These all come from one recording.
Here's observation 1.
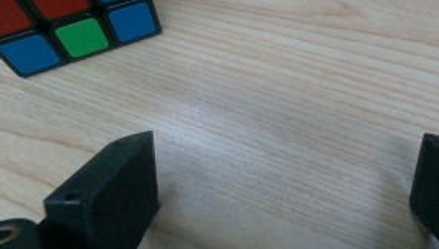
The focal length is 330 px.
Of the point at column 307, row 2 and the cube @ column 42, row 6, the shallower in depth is the cube @ column 42, row 6.
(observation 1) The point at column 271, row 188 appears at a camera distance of 0.101m.
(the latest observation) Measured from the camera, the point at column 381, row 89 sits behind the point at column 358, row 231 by 0.024m.
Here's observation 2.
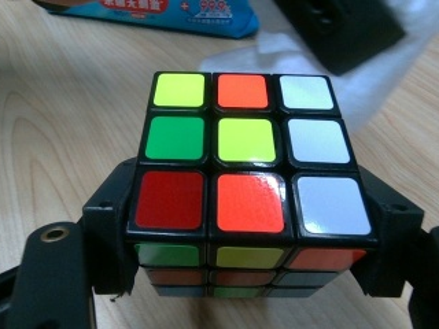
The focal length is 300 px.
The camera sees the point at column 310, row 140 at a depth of 0.073m.
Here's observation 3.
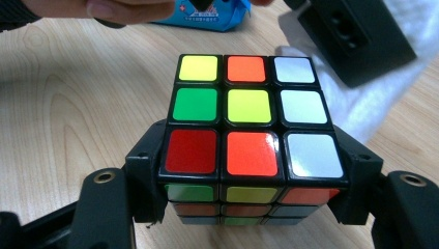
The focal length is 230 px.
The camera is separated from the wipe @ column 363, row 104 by 0.091m.
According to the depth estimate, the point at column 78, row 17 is 0.119m from the camera.
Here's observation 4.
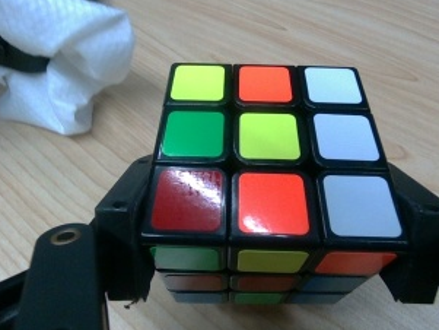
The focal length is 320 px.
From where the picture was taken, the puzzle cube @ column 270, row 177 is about 0.075m away.
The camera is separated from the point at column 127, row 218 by 0.067m.
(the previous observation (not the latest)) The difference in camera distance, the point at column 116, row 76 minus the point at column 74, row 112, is 0.031m.
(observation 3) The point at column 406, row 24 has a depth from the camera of 0.076m.
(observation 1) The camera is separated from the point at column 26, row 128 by 0.121m.
